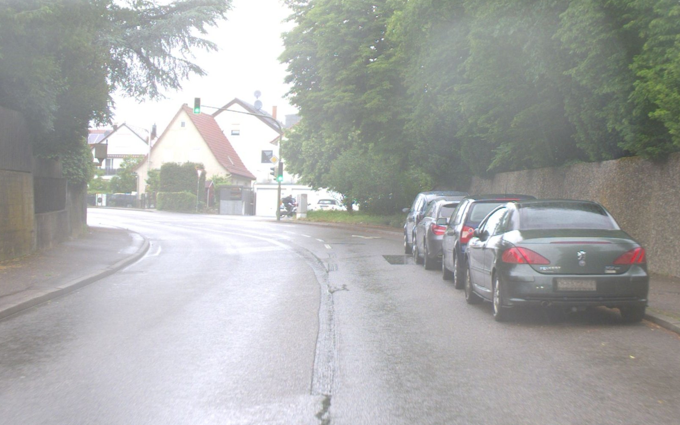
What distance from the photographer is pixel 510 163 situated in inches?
1690

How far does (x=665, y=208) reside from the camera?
27.0 metres

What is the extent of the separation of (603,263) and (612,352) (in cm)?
247

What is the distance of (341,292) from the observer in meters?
21.5

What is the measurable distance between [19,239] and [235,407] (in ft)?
60.4

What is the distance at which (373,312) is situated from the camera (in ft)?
60.7

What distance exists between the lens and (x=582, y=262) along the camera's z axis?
16.2m

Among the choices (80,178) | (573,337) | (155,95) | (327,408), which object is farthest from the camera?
(155,95)

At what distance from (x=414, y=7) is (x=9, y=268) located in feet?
123

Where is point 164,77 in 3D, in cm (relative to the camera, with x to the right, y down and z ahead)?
(-650, -498, 5405)

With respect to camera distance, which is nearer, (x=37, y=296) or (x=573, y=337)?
(x=573, y=337)

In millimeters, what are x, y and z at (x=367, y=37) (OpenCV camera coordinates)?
(1170, -7396, 61803)

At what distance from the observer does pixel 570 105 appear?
35928 millimetres

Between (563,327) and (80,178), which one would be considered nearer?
(563,327)

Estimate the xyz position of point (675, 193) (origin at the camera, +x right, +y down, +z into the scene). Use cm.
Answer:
(605, -34, 2621)

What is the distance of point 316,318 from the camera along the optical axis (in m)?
17.5

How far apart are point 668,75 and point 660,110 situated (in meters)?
0.99

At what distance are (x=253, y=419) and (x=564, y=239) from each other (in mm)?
7299

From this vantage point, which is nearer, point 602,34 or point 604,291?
point 604,291

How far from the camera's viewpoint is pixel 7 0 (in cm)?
2629

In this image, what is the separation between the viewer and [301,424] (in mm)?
9509

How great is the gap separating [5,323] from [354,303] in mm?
5220

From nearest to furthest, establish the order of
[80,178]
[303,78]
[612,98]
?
[612,98] < [80,178] < [303,78]
